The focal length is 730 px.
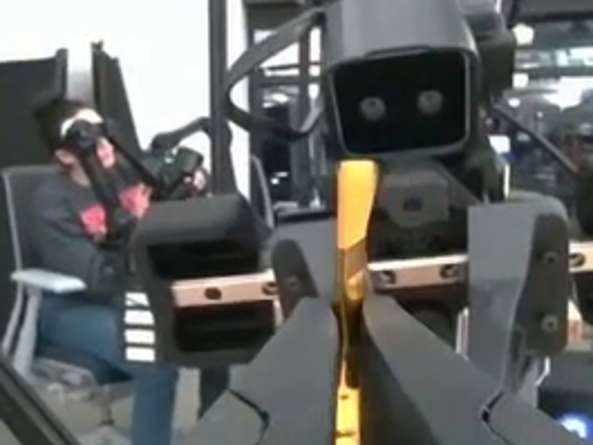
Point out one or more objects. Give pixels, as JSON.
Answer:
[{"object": "brush", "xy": [352, 314]}]

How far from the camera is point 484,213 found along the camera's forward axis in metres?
0.218

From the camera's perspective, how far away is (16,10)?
3.408 m

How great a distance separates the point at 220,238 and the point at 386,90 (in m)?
0.072

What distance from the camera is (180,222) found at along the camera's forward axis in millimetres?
240

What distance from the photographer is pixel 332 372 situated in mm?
81

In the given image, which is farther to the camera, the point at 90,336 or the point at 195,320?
the point at 90,336

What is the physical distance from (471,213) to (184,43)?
3593mm

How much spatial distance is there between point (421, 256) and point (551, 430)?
173 mm

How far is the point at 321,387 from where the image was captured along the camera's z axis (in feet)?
0.249

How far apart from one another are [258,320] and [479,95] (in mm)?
110

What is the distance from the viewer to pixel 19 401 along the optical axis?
476 millimetres

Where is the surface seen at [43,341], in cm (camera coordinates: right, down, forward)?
(-65.4, 30.6, 187.1)

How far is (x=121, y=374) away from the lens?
1.791m

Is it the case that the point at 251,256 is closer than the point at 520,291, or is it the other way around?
the point at 520,291

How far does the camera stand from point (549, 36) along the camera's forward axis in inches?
162.43

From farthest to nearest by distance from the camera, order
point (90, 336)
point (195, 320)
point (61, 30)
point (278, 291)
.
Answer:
point (61, 30) → point (90, 336) → point (195, 320) → point (278, 291)

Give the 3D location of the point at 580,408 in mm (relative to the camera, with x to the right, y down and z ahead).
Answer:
(759, 496, 1952)
